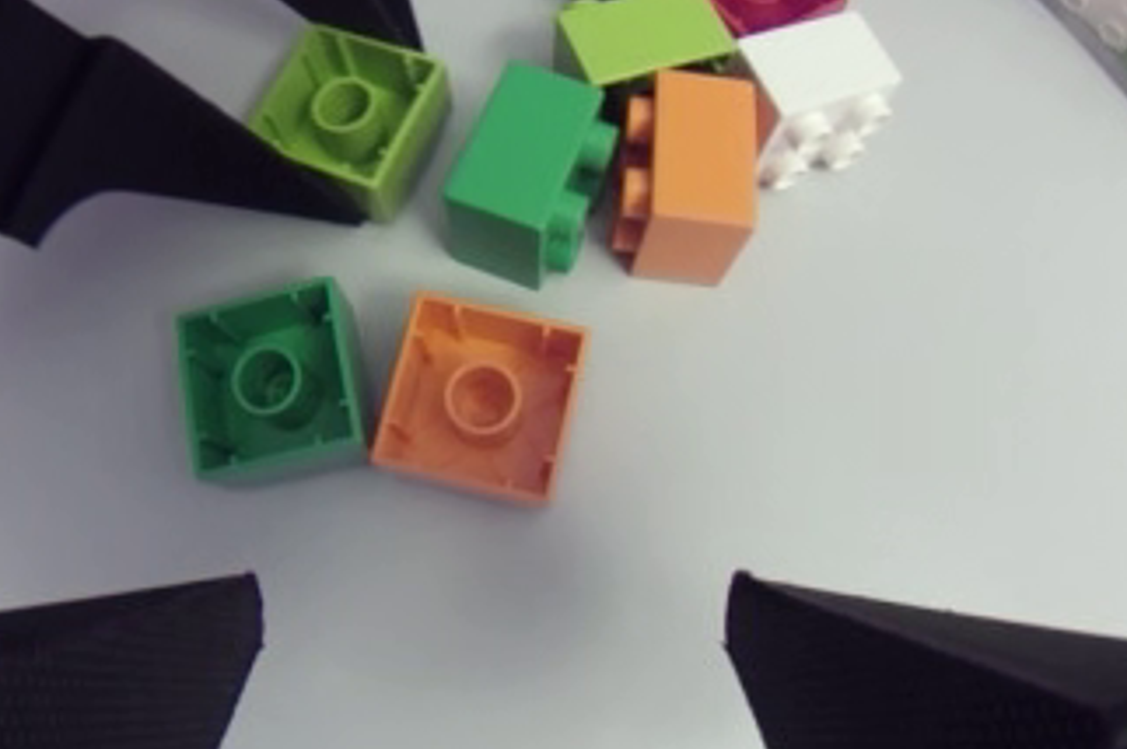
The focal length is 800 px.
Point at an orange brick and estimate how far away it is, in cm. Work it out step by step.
Location: (477, 411)
Edges: (459, 484), (501, 314)
Size in pixels = sqrt((501 - 459)^2 + (484 - 314)^2) = 175 px
Real size ≈ 3.1 cm
Distance from the camera = focal length * real size / size in pixels = 800 * 3.1 / 175 = 14.2 cm
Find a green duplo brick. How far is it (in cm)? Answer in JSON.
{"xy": [523, 183], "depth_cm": 13.5}
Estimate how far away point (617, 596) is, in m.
0.150
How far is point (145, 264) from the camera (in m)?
0.168
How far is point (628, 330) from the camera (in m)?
0.162
